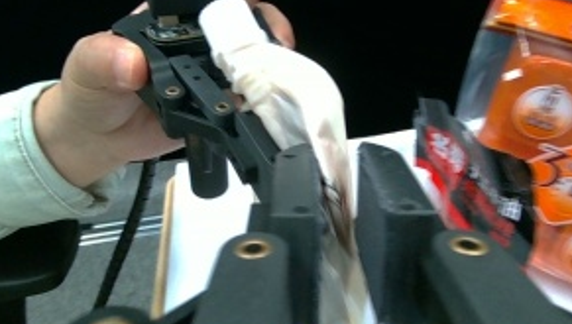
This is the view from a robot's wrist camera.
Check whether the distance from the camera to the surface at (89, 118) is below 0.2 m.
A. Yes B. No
B
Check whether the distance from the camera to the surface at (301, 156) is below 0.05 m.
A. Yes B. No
B
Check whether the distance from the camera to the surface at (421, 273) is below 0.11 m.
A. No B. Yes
B
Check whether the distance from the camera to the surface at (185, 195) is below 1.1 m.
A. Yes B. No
A
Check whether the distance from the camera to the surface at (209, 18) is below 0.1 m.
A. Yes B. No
B
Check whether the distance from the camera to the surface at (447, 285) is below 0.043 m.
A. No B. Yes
A
